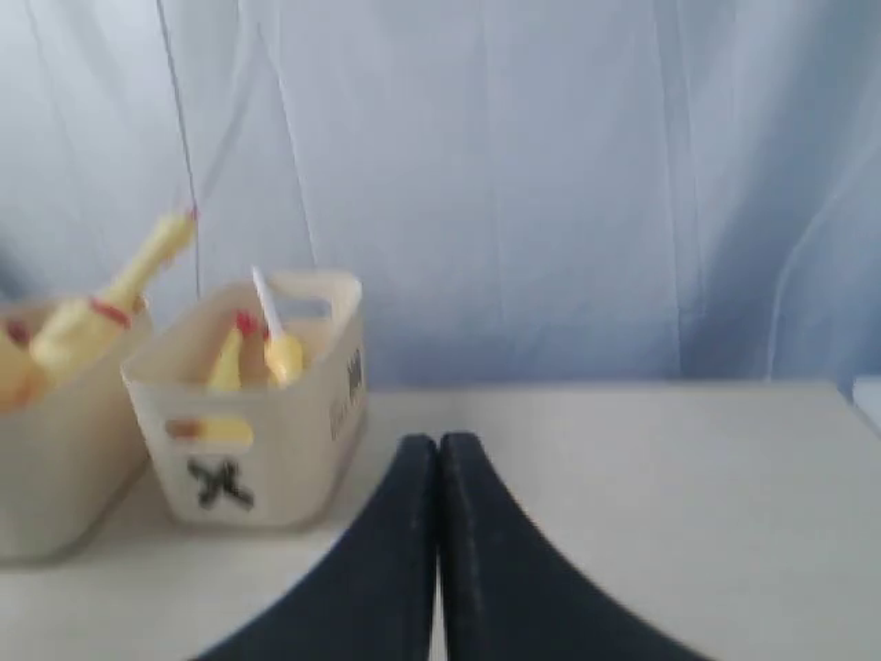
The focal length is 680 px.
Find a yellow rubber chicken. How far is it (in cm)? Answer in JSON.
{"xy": [77, 333], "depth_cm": 68.9}
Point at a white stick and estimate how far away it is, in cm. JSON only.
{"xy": [264, 295], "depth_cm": 76.2}
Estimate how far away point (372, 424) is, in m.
0.770
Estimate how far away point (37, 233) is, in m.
0.958
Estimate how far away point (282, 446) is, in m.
0.574
